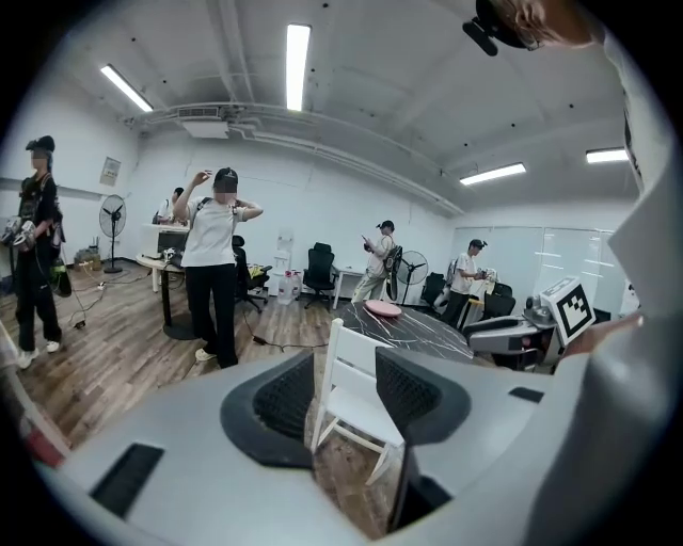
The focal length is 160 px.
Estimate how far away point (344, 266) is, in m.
3.219
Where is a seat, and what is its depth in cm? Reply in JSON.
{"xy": [318, 277], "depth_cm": 294.8}
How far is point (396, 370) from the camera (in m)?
0.073
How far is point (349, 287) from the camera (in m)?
3.347
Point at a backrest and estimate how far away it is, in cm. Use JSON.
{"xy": [359, 358], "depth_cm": 43.5}
